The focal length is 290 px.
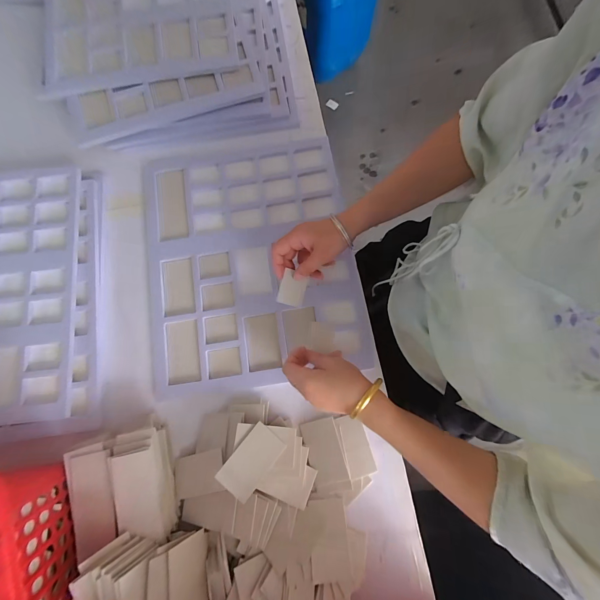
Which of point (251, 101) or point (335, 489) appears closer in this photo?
point (335, 489)

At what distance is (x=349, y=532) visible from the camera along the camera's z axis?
421mm

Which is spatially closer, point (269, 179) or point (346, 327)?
point (346, 327)

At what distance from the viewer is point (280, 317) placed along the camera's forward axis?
1.585ft

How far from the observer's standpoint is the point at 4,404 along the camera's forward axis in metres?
0.441

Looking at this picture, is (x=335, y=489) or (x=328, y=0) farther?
(x=328, y=0)

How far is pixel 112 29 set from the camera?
0.519 m

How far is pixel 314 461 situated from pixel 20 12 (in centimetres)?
106.5

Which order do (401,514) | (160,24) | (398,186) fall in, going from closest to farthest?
(398,186) → (401,514) → (160,24)

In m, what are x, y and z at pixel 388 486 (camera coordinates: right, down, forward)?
(0.135, 0.285, 0.446)

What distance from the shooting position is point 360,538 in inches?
16.63

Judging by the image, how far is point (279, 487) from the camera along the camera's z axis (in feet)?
1.334

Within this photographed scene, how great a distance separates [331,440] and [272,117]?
1.874 ft

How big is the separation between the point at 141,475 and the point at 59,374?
21.0 centimetres

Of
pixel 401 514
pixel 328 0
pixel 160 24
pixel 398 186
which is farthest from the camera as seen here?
pixel 328 0

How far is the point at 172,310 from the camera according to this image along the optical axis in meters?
0.492

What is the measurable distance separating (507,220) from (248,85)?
20.15 inches

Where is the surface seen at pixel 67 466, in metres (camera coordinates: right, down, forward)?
(-0.322, 0.230, 0.404)

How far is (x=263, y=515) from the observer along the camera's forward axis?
0.389 metres

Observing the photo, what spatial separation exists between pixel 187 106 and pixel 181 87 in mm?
33

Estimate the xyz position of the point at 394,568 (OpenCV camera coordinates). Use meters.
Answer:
(0.137, 0.389, 0.422)

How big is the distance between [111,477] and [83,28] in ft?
2.437

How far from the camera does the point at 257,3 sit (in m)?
0.585
